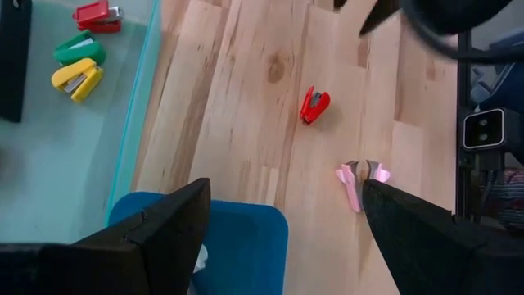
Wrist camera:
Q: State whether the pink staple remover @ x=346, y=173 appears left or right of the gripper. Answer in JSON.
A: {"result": "right"}
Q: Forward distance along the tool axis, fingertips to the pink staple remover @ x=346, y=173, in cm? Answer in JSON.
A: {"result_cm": 16.2}
